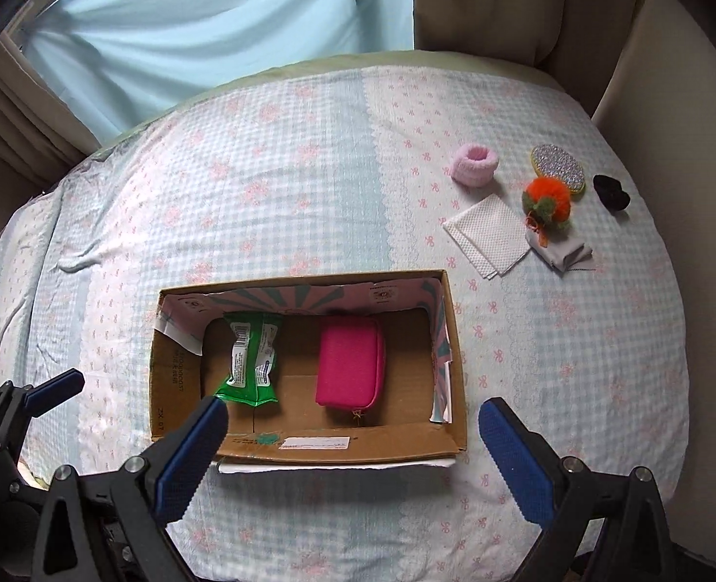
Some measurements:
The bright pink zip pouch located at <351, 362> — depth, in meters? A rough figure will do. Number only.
0.29
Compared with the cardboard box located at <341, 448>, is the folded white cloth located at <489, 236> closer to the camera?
nope
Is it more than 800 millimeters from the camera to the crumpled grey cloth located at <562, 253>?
nope
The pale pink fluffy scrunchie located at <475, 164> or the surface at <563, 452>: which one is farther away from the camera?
pale pink fluffy scrunchie located at <475, 164>
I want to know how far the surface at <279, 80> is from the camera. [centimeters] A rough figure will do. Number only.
52
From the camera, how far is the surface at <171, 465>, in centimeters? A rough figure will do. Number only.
6
